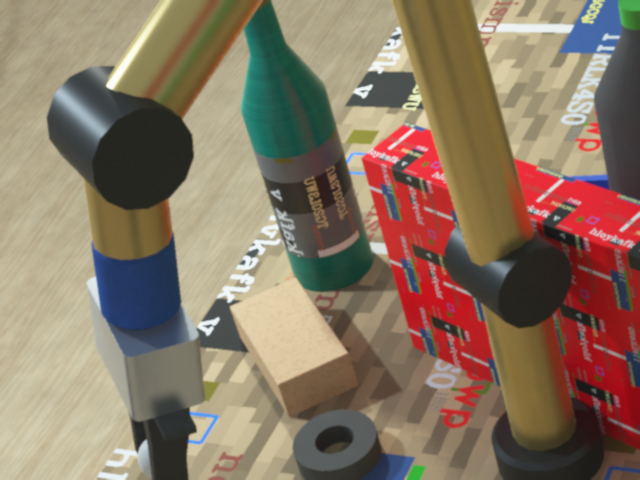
Query: the depth at the point at (583, 166)?
Options: 1.64m | 13.41m | 6.66m | 3.30m
Result: 1.64m
Query: Is the point at (106, 260) nearer the camera than the point at (596, 55), or is it the reverse?
Options: the point at (106, 260) | the point at (596, 55)
Result: the point at (106, 260)
Query: Tell me which of the point at (216, 246) and the box @ (294, 347) sits nearer to the lens.
Options: the box @ (294, 347) | the point at (216, 246)
Result: the box @ (294, 347)
